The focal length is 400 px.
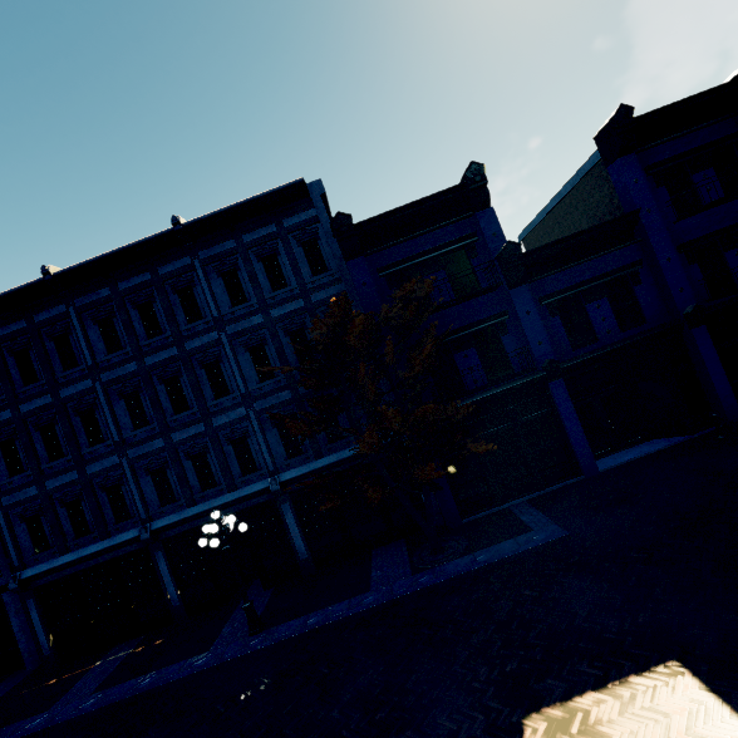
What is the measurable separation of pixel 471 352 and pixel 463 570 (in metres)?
7.15

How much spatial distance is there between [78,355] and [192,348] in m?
4.41

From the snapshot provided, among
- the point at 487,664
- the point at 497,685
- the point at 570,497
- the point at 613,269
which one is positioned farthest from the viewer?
the point at 613,269

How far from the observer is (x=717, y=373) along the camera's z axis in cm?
1390

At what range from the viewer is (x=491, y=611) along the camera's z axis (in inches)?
346

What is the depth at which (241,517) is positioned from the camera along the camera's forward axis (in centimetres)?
1445

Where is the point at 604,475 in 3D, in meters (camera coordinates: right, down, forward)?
(8.11, 3.66, 13.85)

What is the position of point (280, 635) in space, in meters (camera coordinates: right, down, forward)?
(-2.43, 7.29, 10.78)

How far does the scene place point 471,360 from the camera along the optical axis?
14370 mm

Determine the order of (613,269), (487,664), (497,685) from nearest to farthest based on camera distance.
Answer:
1. (497,685)
2. (487,664)
3. (613,269)

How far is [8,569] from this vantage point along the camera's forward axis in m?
15.6

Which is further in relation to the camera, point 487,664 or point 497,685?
point 487,664

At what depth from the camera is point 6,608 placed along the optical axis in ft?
50.0

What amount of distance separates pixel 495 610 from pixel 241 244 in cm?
1395

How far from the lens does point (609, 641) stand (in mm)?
6867

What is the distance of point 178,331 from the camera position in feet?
48.6

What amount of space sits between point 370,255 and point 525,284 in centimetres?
555

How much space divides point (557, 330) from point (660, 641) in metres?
9.99

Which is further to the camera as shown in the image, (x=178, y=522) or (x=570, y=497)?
(x=178, y=522)

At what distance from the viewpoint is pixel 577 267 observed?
14.5 m

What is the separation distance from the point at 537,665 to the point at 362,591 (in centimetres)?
582

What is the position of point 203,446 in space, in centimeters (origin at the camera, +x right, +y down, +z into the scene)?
(-609, 284, 1465)

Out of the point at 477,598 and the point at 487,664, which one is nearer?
the point at 487,664
